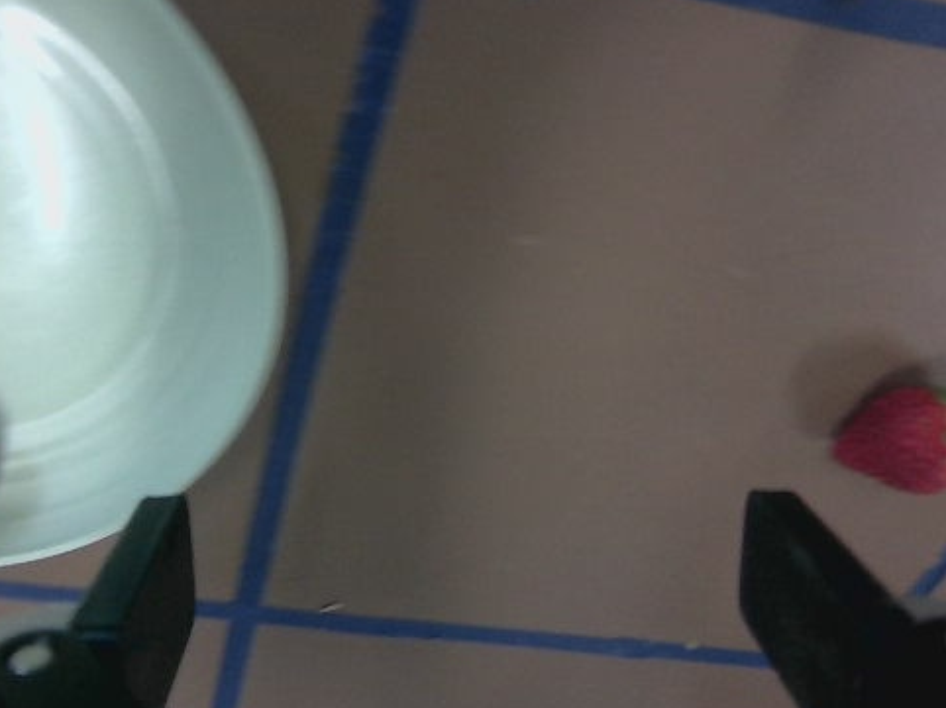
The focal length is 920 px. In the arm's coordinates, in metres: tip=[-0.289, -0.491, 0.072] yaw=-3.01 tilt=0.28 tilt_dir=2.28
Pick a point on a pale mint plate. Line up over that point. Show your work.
Pale mint plate: at (18, 234)
Going straight down, the gripper lands at: (399, 309)
Gap right in the image ≈ -0.087 m
Gap up in the image ≈ 0.027 m
Image right, in the arm's axes = (cos(yaw), sin(yaw)) = (cos(-3.01), sin(-3.01)) = (-0.991, -0.131)
Image up, in the arm's axes = (-sin(yaw), cos(yaw)) = (0.131, -0.991)
Move = gap right × image right + gap up × image up = -0.087 × (-0.991, -0.131) + 0.027 × (0.131, -0.991) = (0.090, -0.015) m
Target = tip + move = (-0.289, -0.491) + (0.090, -0.015) = (-0.199, -0.506) m
Length of the move = √(0.090² + (-0.015)²) = 0.091 m
Lined up before moving (within 0.02 m)? 0.091 ≥ 0.02, so no
